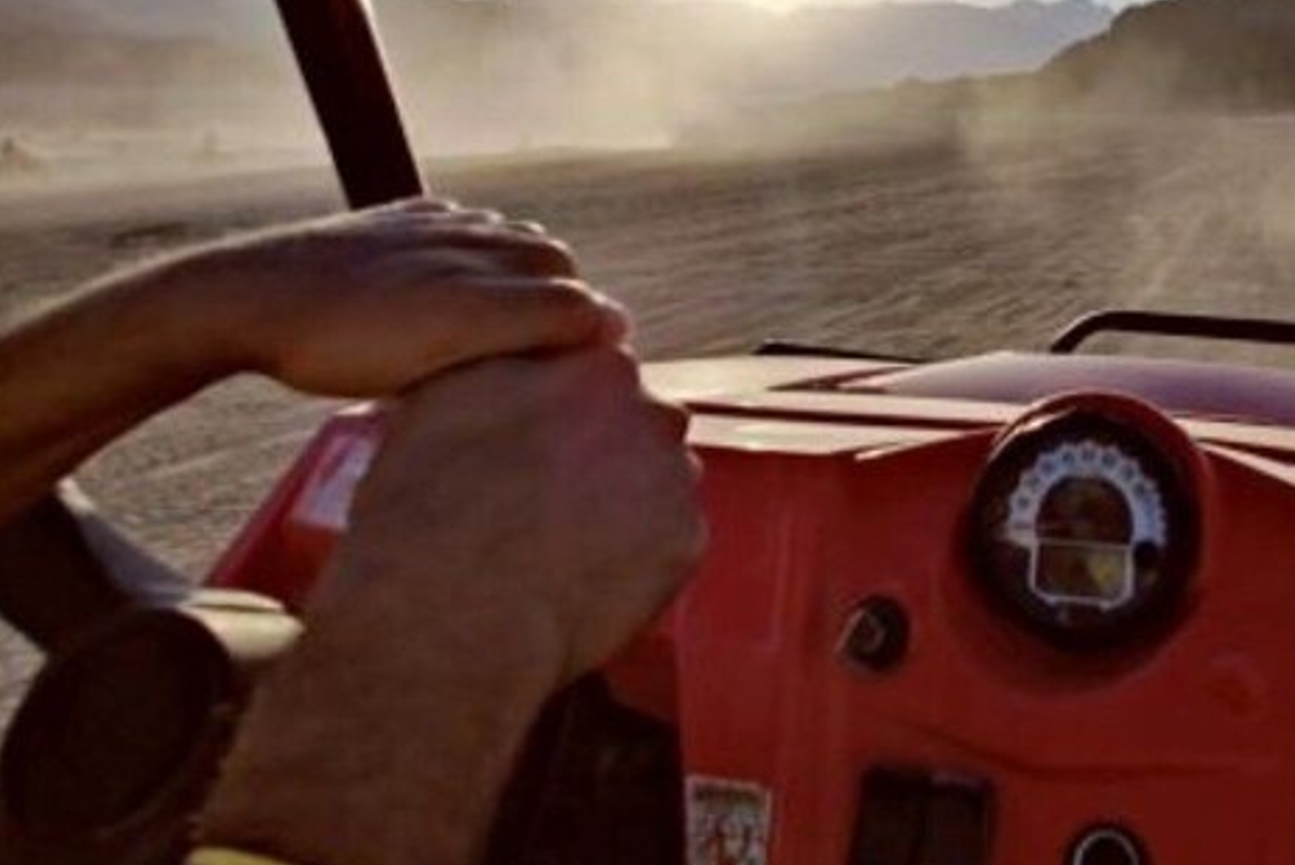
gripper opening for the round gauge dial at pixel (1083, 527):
0.11 metres
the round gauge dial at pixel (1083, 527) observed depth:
1.44 metres
